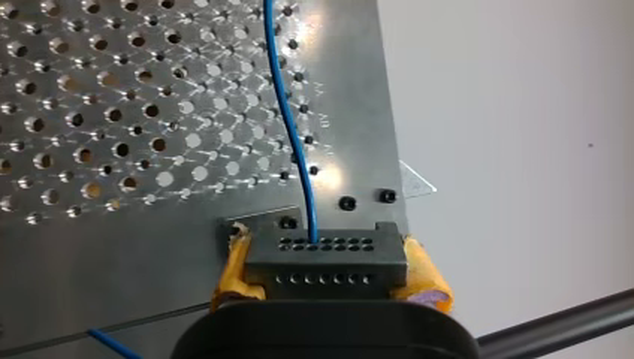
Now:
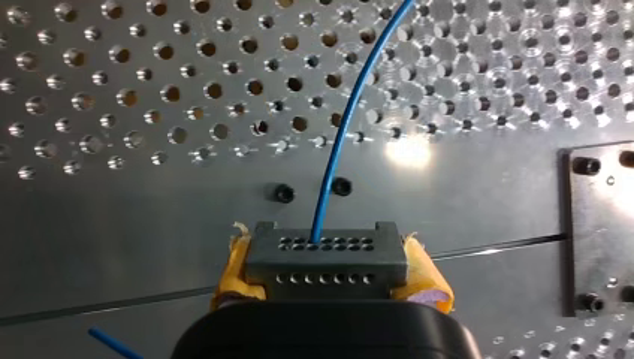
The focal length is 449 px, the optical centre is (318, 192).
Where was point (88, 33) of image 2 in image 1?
out of view
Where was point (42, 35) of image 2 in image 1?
out of view
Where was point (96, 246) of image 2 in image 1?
out of view
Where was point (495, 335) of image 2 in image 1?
out of view
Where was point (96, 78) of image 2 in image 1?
out of view
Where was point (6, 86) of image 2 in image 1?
out of view
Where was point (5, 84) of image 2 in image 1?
out of view
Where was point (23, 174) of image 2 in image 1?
out of view
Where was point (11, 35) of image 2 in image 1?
out of view
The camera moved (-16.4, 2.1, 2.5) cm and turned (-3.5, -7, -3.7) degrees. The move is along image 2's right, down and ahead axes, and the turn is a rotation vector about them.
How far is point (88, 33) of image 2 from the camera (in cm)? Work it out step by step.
In image 1: out of view, so can't triangulate
Depth ≈ 20.8 cm
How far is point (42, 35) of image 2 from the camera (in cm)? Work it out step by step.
In image 1: out of view, so can't triangulate
Depth ≈ 20.4 cm
